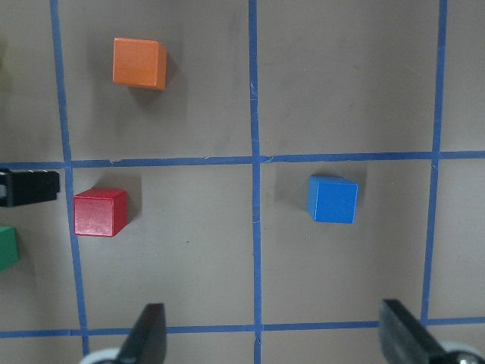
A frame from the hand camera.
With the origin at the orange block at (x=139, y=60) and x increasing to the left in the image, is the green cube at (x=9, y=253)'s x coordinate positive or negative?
positive
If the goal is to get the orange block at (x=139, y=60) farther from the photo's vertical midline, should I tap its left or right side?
right
